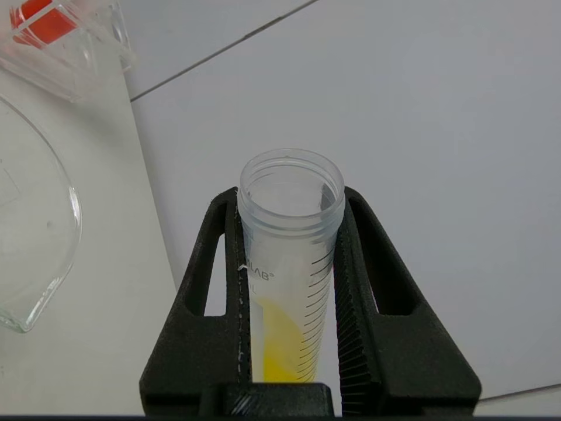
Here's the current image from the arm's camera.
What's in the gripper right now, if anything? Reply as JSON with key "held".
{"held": "clear plastic tube with yellow contents"}

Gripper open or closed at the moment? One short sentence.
The jaws are closed around an object.

Tell me the distance from the viewpoint to the point at (82, 375). Tell me briefly.
I'd estimate 24 centimeters.

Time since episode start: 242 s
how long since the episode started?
242 s

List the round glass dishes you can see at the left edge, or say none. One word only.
dish

Check the photo: how much farther is the point at (457, 311) than the test tube at (290, 246)? Tell me briefly.
About 21 centimeters.

